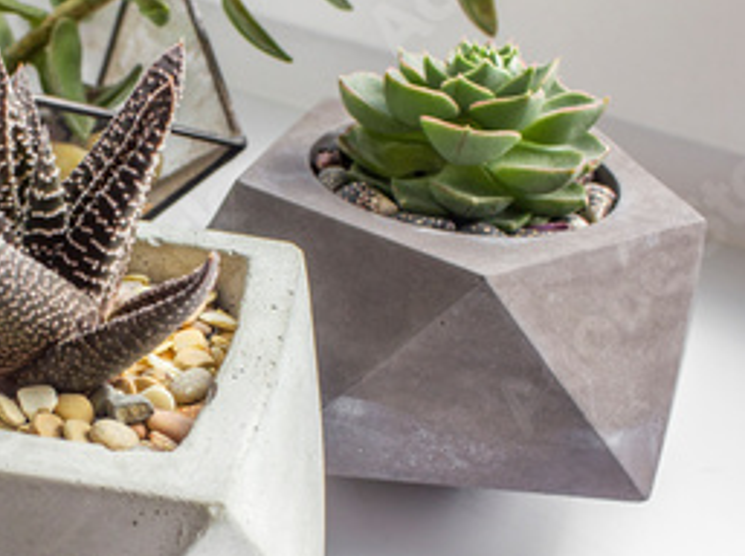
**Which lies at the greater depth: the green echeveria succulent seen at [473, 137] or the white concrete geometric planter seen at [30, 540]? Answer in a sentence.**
I think the green echeveria succulent.

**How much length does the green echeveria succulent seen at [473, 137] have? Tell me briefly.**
Roughly 5.5 centimetres.

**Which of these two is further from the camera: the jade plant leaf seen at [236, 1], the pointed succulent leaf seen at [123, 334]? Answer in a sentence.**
It's the jade plant leaf.

